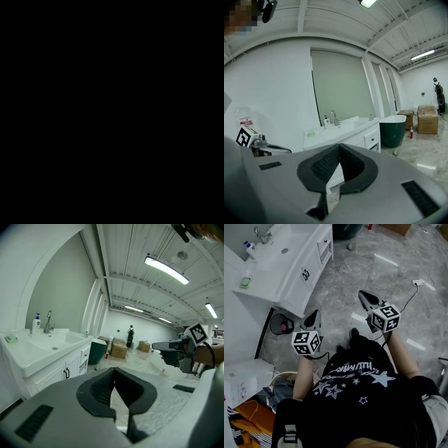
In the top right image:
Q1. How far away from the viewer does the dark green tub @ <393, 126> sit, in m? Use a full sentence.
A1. The distance between the lens and the dark green tub @ <393, 126> is 0.907 meters.

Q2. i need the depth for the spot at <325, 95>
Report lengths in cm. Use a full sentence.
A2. The spot at <325, 95> lies at roughly 127.5 centimeters from the camera.

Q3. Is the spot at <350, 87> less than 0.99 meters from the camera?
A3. Nope

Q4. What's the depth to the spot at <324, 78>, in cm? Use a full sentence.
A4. Along the camera's viewing axis, the spot at <324, 78> is 128.5 centimeters out.

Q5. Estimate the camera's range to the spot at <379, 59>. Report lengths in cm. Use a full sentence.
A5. The estimated depth of the spot at <379, 59> from the camera is 193.8 centimeters.

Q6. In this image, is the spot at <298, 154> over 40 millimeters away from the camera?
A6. Yep

